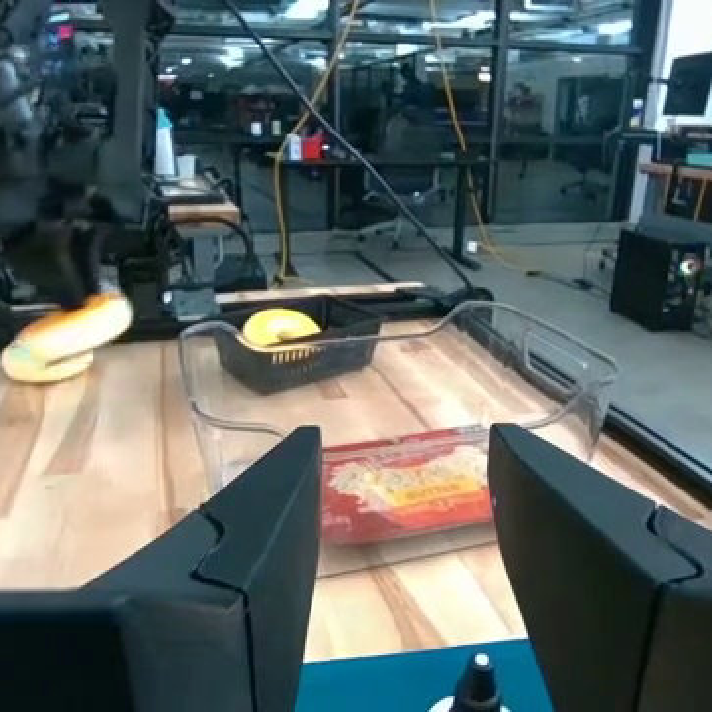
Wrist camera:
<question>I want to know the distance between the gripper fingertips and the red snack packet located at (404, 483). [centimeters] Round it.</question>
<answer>approx. 31 cm</answer>
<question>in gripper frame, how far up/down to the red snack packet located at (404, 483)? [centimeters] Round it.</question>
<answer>down 17 cm</answer>
